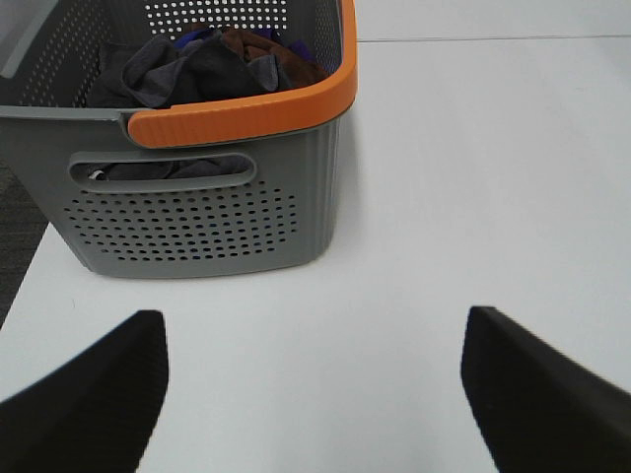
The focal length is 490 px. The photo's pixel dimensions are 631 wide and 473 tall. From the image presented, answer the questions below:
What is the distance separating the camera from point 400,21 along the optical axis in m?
0.75

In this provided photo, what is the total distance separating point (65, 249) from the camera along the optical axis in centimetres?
46.3

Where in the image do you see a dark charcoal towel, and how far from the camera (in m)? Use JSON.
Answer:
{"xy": [182, 74], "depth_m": 0.399}

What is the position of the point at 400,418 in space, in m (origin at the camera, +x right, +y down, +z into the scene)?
(0.063, 0.146, 0.353)

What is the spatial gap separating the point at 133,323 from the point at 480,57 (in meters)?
0.67

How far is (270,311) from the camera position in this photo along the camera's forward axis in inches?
16.23

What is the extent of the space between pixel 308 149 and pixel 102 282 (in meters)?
0.24

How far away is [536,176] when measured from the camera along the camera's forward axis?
51.6cm

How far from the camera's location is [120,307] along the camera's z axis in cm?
41.7

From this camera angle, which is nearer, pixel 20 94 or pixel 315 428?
pixel 315 428

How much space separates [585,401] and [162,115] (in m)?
0.25

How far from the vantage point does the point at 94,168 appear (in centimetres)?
43.9

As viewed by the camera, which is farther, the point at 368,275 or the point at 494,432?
the point at 368,275

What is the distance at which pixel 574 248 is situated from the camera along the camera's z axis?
0.45 meters

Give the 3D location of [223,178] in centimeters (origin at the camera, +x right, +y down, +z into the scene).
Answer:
(-6.2, -2.5, 33.2)

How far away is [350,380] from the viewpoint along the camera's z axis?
0.37 meters

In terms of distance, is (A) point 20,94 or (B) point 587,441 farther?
(A) point 20,94

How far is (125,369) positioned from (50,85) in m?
0.42
